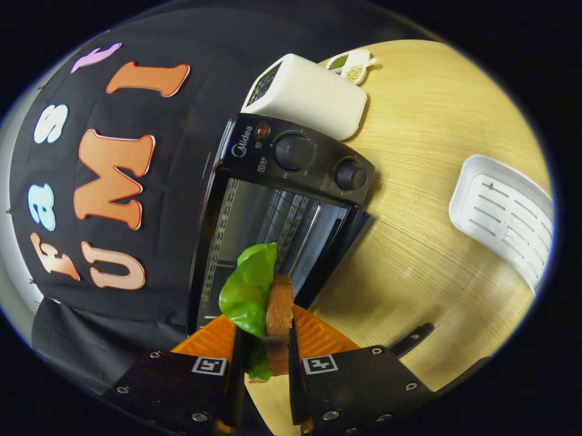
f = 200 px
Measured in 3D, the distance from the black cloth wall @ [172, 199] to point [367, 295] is 62 centimetres.
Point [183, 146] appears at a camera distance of 51 centimetres.
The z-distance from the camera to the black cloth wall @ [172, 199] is 57 centimetres.
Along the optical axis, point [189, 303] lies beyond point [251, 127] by 5 centimetres.
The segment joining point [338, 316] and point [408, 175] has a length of 23 centimetres.
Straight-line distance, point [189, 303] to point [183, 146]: 53 centimetres.
